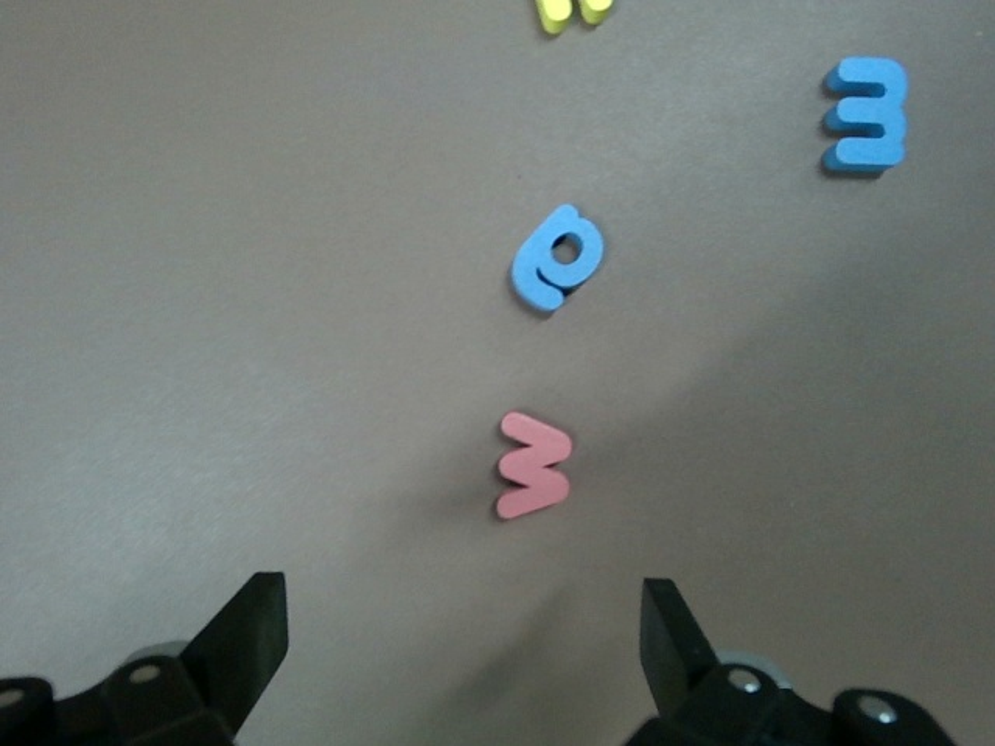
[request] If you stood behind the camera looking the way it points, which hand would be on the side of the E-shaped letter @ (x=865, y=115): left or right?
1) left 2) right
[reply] 2) right
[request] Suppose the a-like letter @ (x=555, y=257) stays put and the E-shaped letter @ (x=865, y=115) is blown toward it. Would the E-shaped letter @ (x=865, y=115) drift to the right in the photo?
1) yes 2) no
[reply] 2) no
